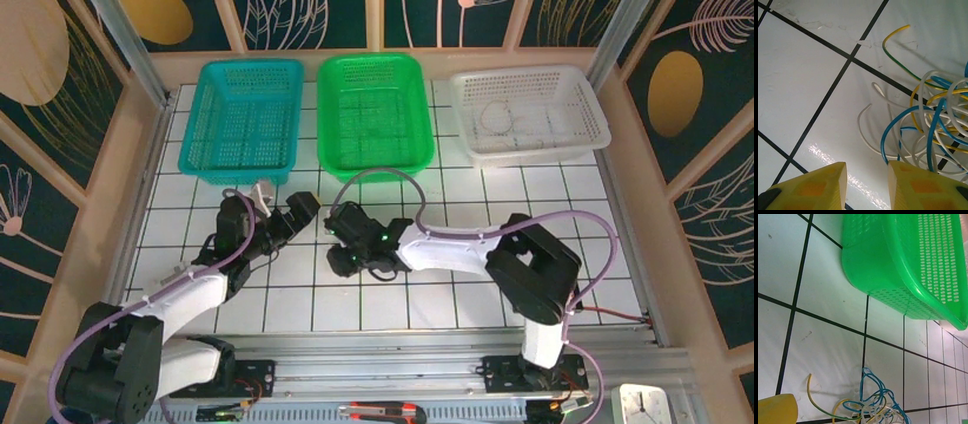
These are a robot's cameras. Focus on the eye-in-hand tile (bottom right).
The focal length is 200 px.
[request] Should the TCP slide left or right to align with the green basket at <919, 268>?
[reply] right
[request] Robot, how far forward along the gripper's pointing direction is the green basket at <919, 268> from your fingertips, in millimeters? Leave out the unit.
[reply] 355
